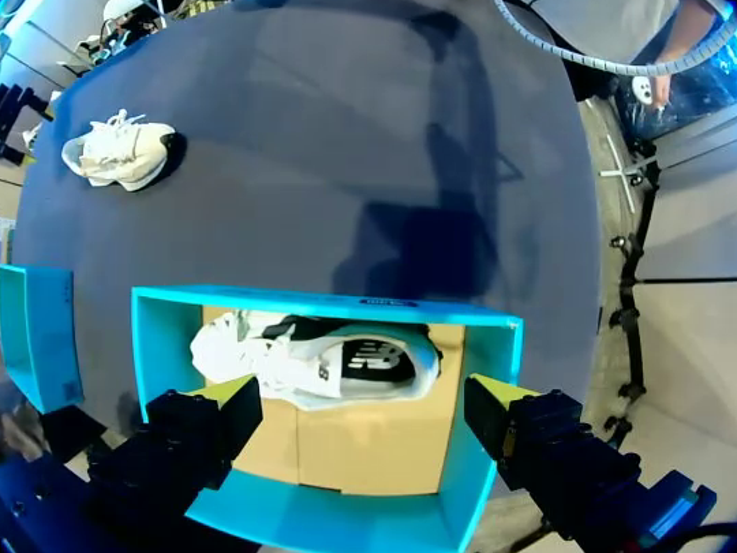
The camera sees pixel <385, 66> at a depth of 0.36 meters.
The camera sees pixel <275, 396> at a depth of 0.26 meters.
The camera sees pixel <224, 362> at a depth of 0.28 meters.
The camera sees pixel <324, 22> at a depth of 0.37 meters.
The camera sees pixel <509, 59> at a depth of 0.36 meters.
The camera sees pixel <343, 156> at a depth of 0.36 meters.
